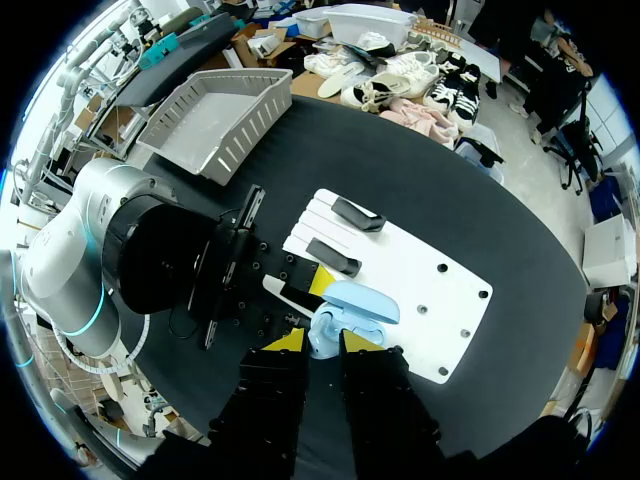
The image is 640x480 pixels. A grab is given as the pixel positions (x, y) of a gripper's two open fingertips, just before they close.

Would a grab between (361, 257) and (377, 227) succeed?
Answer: No

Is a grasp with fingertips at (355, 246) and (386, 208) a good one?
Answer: Yes

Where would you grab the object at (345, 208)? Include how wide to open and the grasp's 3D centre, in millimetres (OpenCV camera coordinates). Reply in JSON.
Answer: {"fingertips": [[348, 234], [364, 206]], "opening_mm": 44, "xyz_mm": [42, -40, 269]}

